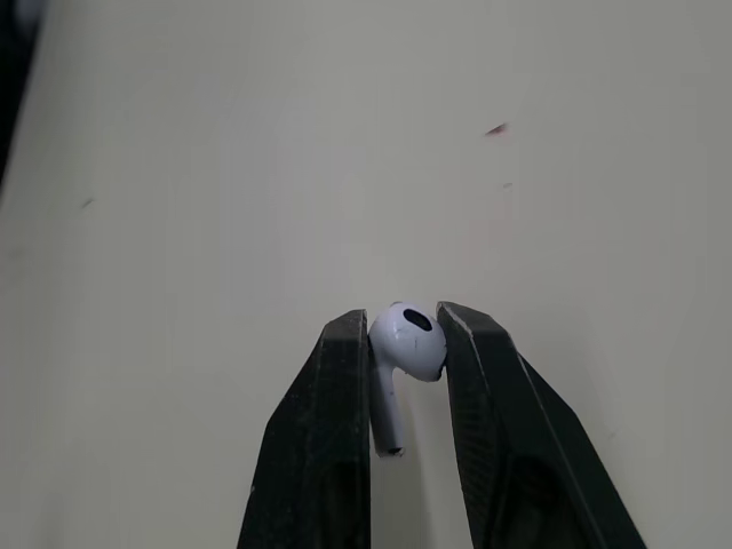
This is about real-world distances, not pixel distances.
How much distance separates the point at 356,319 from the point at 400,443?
0.081 feet

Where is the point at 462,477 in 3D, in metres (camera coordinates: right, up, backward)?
(0.017, -0.035, -0.078)

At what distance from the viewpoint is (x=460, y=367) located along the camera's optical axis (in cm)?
8.1

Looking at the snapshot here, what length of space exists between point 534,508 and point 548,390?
0.02 meters

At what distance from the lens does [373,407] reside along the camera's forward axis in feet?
0.27

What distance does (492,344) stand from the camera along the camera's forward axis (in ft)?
0.25

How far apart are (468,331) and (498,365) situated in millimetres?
10

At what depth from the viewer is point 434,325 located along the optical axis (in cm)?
9.0

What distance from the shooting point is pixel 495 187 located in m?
0.14

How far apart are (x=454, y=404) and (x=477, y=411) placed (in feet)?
0.04

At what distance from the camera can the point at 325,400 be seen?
2.65 inches

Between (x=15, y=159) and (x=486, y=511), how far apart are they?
0.19 metres

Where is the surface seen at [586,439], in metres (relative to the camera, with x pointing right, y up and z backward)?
(0.031, -0.023, -0.063)

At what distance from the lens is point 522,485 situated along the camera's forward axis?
0.06 metres

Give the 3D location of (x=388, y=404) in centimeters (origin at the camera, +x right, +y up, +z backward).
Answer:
(0.4, -2.4, -8.4)

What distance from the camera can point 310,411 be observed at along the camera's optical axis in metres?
0.07

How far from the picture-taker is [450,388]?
8.9 centimetres
